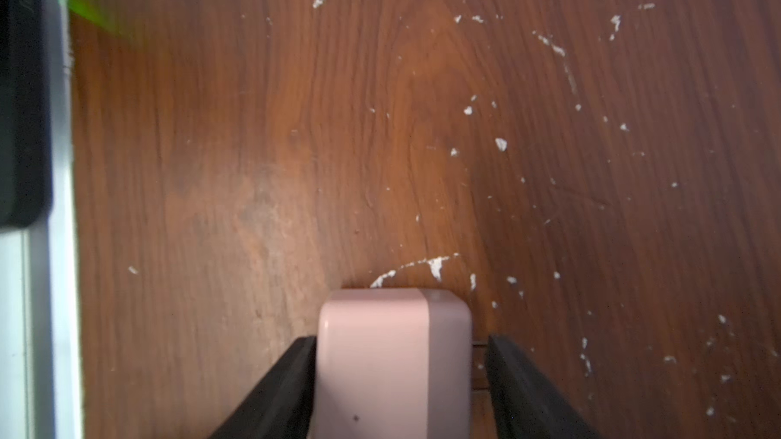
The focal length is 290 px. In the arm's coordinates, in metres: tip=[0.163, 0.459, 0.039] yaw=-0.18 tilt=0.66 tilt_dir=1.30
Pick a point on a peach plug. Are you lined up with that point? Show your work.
Peach plug: at (392, 358)
Where the gripper would land if it went straight down: (400, 357)
Offset right in the picture ≈ -0.004 m
Offset up in the picture ≈ 0.005 m
Picture right, in the arm's axes = (cos(yaw), sin(yaw)) = (cos(-0.18), sin(-0.18)) = (0.984, -0.179)
Picture up, in the arm's axes = (-sin(yaw), cos(yaw)) = (0.179, 0.984)
Move = offset right × picture right + offset up × picture up = -0.004 × (0.984, -0.179) + 0.005 × (0.179, 0.984) = (-0.003, 0.006) m
New position = tip + move = (0.163, 0.459) + (-0.003, 0.006) = (0.160, 0.465) m
Distance to move = √((-0.003)² + 0.006²) = 0.007 m
Lined up (within 0.02 m)? 0.007 < 0.02, so yes
